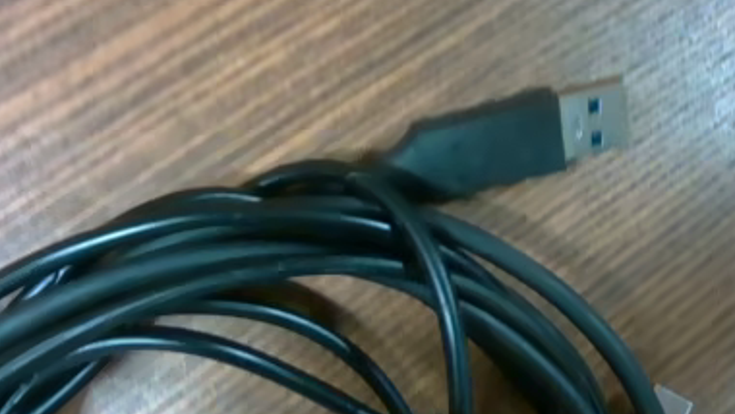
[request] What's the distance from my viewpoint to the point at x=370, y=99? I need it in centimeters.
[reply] 11.3 cm
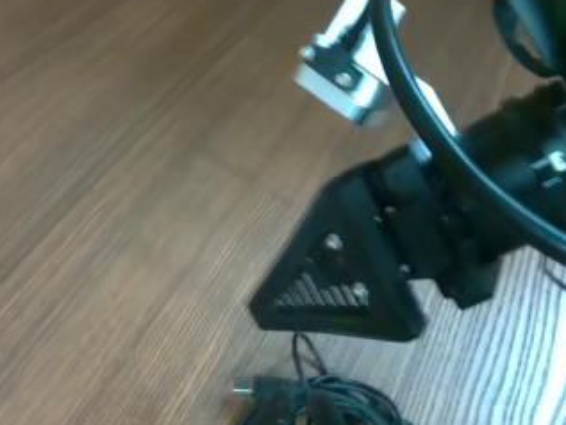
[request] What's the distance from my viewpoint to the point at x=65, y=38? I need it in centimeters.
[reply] 53.3 cm
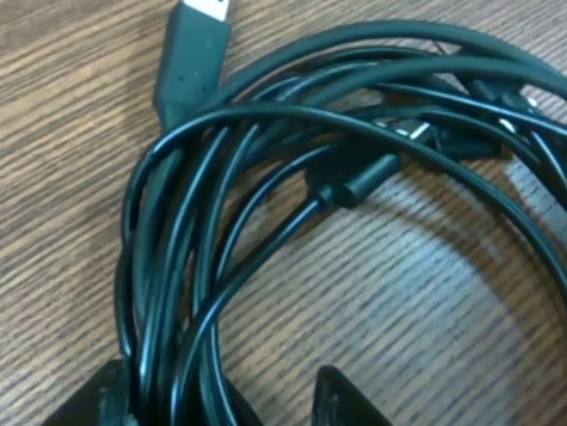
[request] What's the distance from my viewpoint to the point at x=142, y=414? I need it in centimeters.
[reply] 9.5 cm
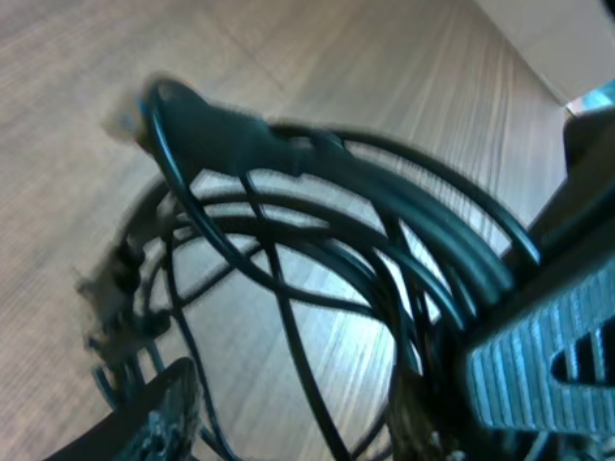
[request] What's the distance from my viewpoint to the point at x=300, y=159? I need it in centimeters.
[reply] 7.6 cm
